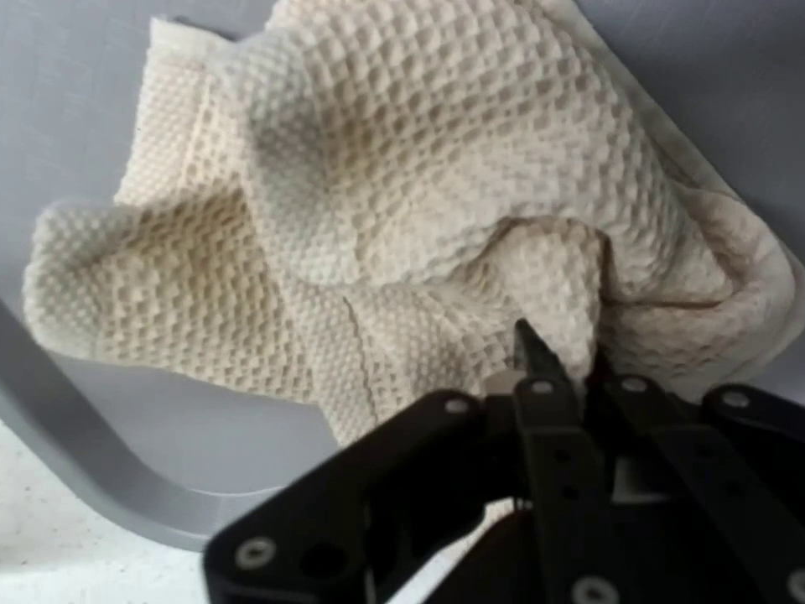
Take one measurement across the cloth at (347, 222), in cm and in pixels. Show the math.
Real size ≈ 18.1 cm
Edge pixels: (37, 222), (764, 222)
Size in pixels = 764 - 37 = 727 px
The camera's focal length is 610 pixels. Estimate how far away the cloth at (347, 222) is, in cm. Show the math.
Distance = focal length × real size / size in pixels = 610 × 18.1 / 727 = 15.2 cm
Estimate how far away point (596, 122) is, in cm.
13.6
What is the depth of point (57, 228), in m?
0.136
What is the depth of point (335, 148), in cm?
14.0
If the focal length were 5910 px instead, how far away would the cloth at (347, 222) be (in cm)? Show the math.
Distance = focal length × real size / size in pixels = 5910 × 18.1 / 727 = 147.1 cm
